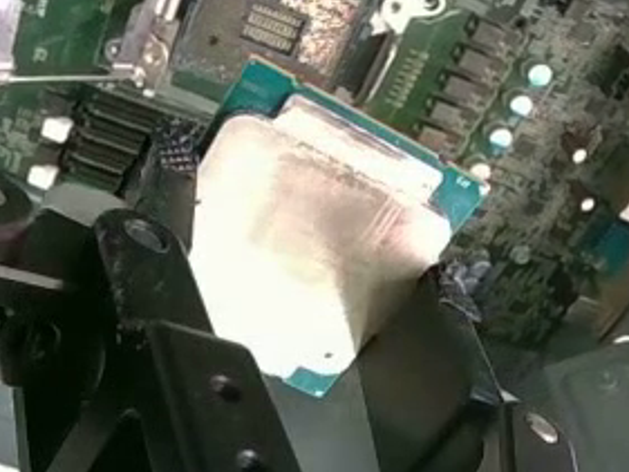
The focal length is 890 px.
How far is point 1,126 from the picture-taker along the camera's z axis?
325mm

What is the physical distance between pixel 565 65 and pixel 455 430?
0.752 ft

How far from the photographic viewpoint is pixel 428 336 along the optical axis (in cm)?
14.0

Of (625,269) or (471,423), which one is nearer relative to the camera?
(471,423)

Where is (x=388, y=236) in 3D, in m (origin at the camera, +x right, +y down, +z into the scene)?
(0.012, 0.000, 0.146)

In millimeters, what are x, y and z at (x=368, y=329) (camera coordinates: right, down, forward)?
(9, 16, 154)

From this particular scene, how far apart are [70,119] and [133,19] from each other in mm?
42

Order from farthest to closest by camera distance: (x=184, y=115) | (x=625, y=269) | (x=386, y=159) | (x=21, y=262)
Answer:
1. (x=625, y=269)
2. (x=184, y=115)
3. (x=386, y=159)
4. (x=21, y=262)

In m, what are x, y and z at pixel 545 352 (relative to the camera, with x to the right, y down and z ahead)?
(0.092, 0.047, 0.362)

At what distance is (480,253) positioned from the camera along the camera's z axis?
1.197 feet

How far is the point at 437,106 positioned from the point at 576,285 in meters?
0.097

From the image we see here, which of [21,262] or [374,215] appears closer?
[21,262]

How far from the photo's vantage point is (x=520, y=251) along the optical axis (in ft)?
1.194

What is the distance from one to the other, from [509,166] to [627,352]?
8.1cm

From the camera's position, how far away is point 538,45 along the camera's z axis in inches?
12.64

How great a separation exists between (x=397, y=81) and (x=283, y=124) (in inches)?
7.60

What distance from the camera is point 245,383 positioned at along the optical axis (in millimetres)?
88

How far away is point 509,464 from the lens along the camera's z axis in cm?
10.9

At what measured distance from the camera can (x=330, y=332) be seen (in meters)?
0.154

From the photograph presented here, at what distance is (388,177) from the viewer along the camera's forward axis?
0.469 feet

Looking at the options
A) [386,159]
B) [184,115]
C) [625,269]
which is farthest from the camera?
[625,269]

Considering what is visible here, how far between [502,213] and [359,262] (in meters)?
0.219
